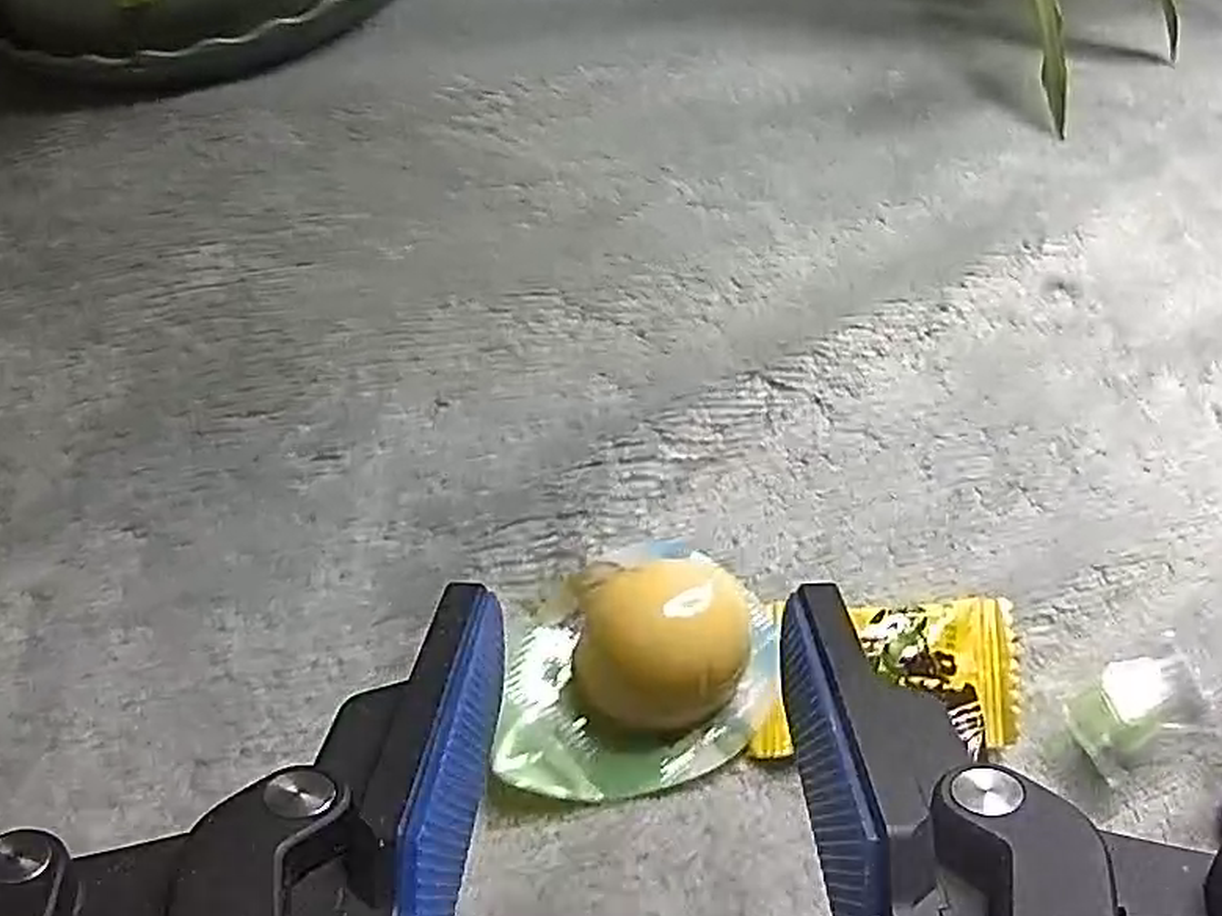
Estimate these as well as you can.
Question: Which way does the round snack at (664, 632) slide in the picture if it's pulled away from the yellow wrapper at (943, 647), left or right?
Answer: left

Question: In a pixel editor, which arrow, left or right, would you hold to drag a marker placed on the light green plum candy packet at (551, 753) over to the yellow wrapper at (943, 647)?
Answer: right

